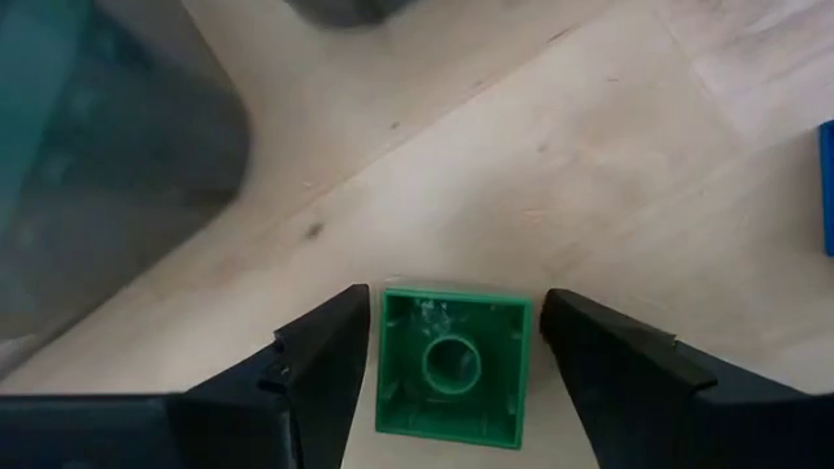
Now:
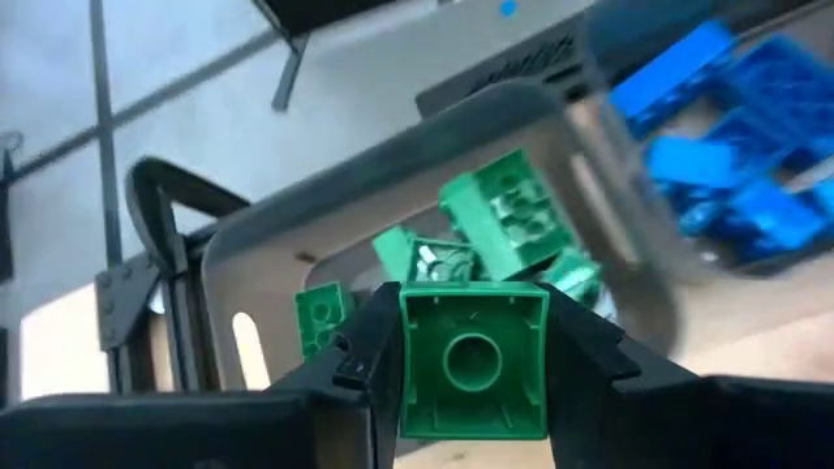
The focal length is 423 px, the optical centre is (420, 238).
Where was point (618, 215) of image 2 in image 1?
out of view
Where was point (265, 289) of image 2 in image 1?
out of view
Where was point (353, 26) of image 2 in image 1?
out of view
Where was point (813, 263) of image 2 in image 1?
out of view
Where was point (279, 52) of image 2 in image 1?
out of view
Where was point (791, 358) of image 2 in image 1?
[533, 115]
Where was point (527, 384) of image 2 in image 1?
on the gripper
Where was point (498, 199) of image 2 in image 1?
out of view
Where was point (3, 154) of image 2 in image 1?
out of view
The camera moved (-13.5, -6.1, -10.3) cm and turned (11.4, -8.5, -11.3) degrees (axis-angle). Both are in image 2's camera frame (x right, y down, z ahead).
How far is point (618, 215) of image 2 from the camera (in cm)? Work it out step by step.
Same point in image 1: out of view, so can't triangulate
Depth by eye ~ 23.6 cm
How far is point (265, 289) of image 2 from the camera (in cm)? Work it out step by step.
Same point in image 1: out of view, so can't triangulate
Depth by eye ~ 29.6 cm
